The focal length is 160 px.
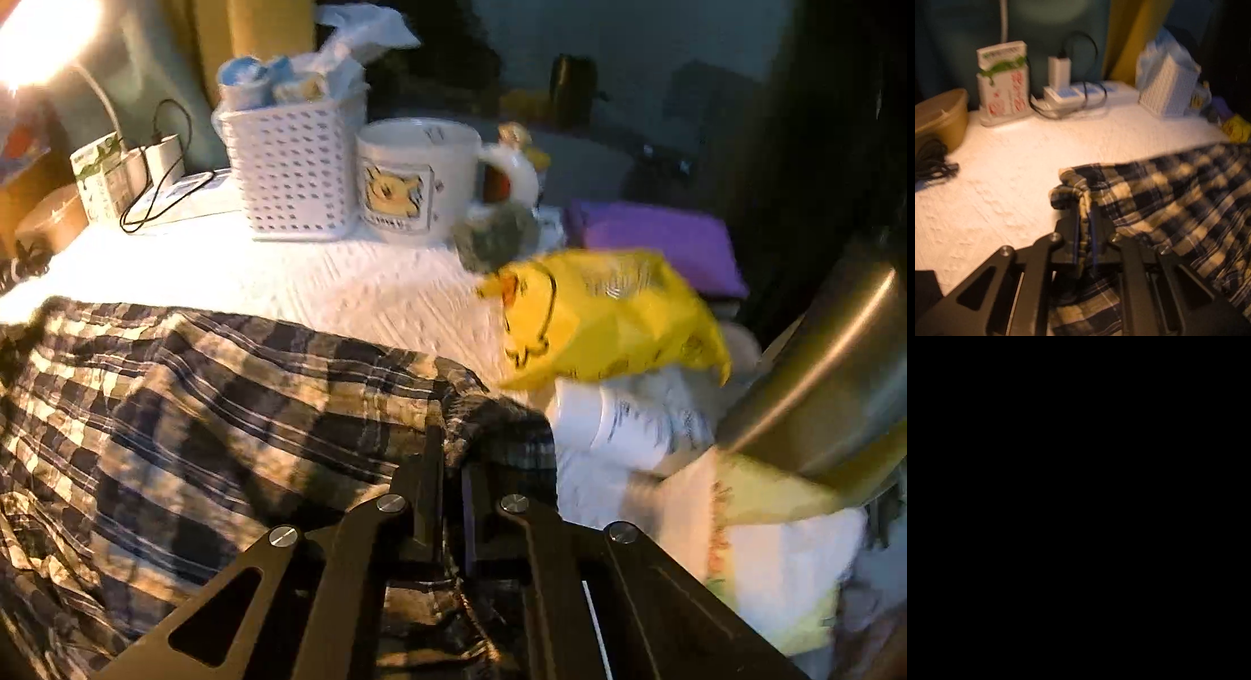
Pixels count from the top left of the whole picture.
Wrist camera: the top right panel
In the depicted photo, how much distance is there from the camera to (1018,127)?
21.4 cm

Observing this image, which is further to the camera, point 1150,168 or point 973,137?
point 973,137

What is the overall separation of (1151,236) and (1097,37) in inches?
12.73

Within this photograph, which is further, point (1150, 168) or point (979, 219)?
point (1150, 168)

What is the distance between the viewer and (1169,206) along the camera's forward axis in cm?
13.7

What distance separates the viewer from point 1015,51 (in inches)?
6.46

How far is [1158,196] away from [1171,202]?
1.8cm

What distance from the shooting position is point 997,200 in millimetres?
136

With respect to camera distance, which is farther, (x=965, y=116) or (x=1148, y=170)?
(x=965, y=116)

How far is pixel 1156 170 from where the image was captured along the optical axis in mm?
163

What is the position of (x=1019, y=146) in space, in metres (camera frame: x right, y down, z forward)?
(-0.081, -0.028, 0.189)

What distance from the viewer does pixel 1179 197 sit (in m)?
0.14

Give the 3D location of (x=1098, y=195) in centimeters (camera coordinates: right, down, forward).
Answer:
(1.4, 2.4, 13.6)

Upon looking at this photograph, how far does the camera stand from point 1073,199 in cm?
11.7

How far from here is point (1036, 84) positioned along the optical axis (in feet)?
0.85

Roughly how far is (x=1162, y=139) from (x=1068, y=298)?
0.25 metres

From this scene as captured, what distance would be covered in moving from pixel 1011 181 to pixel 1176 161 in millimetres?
197

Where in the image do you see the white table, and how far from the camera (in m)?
(1002, 181), 0.152 m
